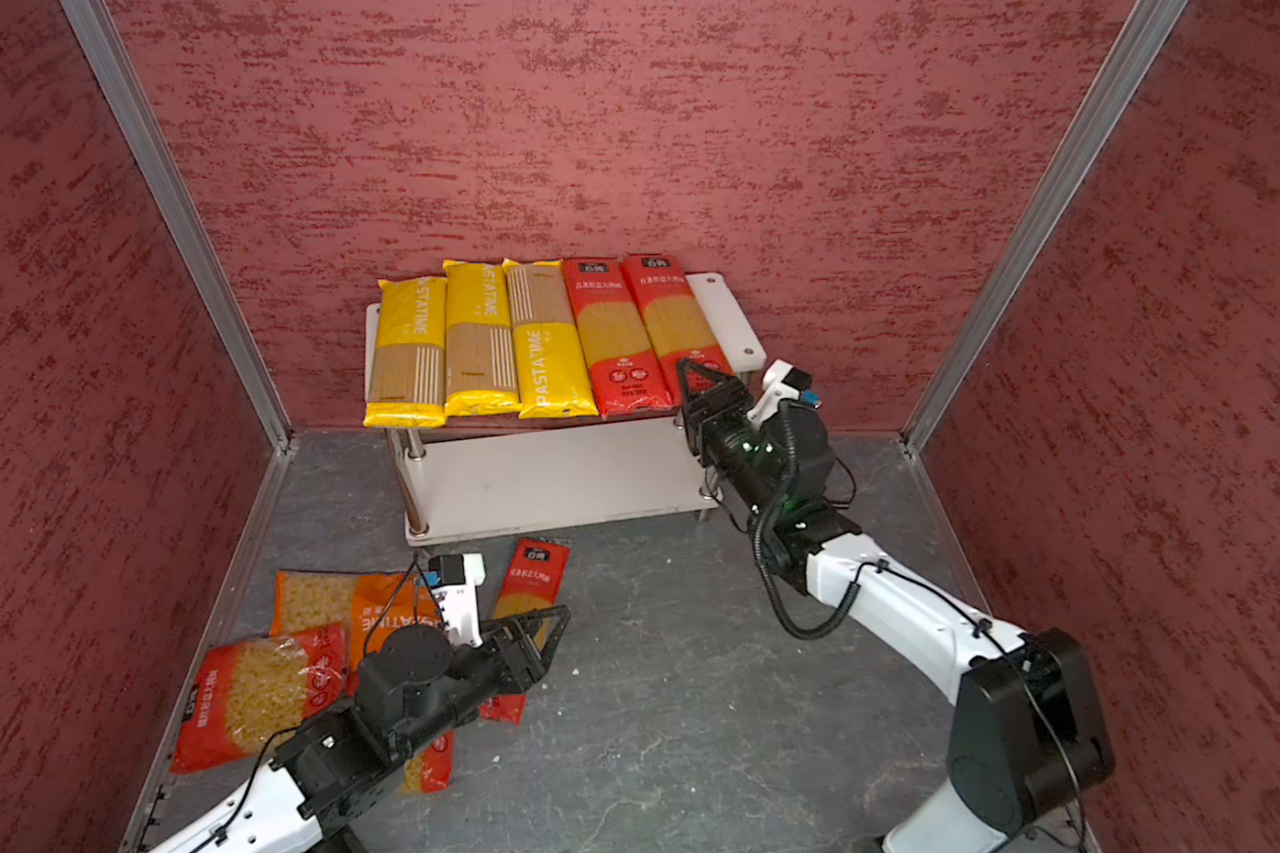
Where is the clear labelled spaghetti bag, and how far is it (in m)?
(625, 370), 0.783 m
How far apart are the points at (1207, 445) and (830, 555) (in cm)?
45.6
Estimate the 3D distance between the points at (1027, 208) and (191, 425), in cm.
124.1
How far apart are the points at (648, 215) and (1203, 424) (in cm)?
68.5
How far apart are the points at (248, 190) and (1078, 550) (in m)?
1.220
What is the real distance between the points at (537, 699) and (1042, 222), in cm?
97.0
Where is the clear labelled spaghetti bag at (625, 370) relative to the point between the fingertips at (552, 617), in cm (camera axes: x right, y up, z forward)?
8.5, 27.9, 7.2
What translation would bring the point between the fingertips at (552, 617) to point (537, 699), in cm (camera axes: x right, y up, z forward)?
-2.5, -14.9, 20.1
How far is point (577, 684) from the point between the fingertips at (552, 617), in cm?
25.7
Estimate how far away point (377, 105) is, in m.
0.826
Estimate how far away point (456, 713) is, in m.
0.602
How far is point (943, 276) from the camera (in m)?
1.019
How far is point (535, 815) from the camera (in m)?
0.819
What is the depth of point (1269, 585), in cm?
64.0
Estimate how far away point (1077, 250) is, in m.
0.884
